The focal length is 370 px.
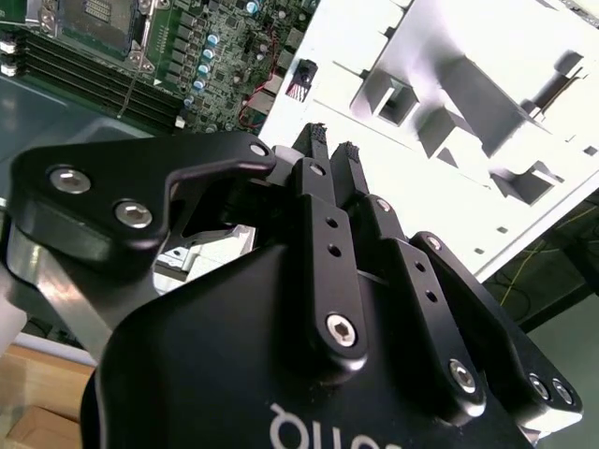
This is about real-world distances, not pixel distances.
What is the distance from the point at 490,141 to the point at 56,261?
0.785 ft

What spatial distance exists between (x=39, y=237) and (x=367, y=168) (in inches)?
14.01

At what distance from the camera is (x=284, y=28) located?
11.55 inches

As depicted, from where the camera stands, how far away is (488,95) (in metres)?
0.261

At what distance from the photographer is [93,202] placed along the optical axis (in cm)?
7.0

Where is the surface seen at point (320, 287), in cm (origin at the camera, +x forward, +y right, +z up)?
(7.6, 0.5, -1.3)

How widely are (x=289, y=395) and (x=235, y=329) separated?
1.5 cm

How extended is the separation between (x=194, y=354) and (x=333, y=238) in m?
0.046

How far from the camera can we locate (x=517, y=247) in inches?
18.04

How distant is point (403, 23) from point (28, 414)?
135.7 cm

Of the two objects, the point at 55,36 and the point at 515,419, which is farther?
the point at 55,36

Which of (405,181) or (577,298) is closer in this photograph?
(405,181)

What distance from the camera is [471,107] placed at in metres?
0.276

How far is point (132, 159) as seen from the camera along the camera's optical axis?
3.35 inches

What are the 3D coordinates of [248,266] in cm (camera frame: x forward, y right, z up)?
(8.2, -1.1, -0.9)

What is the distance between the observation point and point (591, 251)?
149.0cm

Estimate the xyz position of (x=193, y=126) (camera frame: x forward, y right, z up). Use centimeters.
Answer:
(35.4, -9.9, 9.2)

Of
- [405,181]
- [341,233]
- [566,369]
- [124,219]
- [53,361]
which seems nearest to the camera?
[124,219]

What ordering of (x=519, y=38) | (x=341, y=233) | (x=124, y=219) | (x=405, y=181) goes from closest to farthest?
(x=124, y=219) → (x=341, y=233) → (x=519, y=38) → (x=405, y=181)

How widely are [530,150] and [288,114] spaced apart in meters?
0.147

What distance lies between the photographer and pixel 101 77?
0.327 metres

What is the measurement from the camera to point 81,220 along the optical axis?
0.066 m

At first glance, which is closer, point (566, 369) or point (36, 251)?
point (36, 251)
